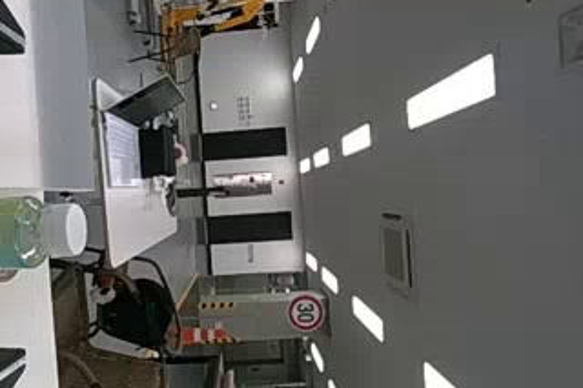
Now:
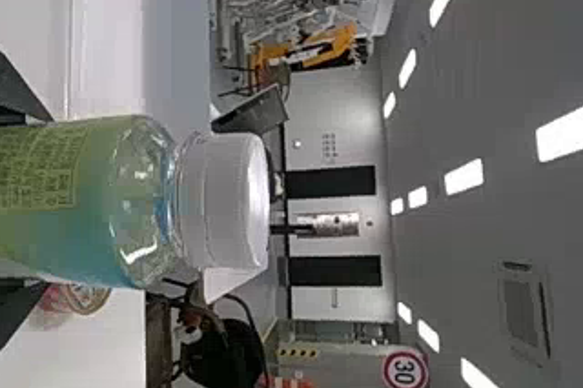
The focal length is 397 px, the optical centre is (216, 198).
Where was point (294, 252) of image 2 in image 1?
[212, 212]
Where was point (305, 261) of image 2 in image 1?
[222, 220]
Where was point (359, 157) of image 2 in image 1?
[271, 119]
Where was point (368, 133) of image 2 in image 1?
[280, 96]
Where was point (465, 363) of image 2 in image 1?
[355, 300]
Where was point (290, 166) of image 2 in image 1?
[206, 128]
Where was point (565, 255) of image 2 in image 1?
[425, 206]
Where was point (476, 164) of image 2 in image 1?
[365, 128]
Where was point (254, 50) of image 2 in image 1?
[165, 11]
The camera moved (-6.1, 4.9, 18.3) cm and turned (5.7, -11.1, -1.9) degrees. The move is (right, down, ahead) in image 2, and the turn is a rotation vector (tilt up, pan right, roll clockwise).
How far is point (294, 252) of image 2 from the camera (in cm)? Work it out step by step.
Match in image 1: (212, 212)
Lens distortion: small
Corrected for the turn = (212, 212) rotated by (-5.7, 11.1, 1.9) degrees = (289, 254)
Shift in x = 289 - 294 = -5 px, too small to triangulate
Depth by eye ≈ 685.0 cm
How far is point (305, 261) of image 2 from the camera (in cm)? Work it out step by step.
Match in image 1: (222, 220)
Lens distortion: small
Corrected for the turn = (222, 220) rotated by (-5.7, 11.1, 1.9) degrees = (299, 263)
Shift in x = 299 - 305 = -6 px, too small to triangulate
Depth by eye ≈ 682.2 cm
